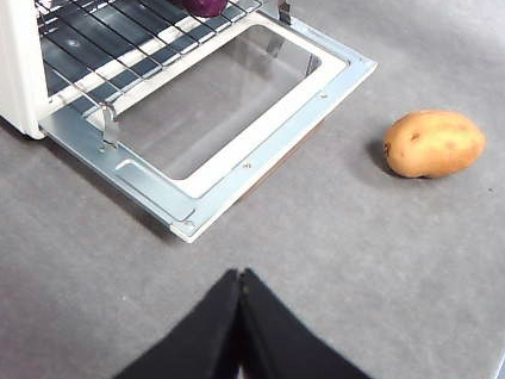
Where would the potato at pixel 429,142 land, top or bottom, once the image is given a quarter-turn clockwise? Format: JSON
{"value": "bottom"}

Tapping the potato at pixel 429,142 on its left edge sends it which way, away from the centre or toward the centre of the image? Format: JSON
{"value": "away from the centre"}

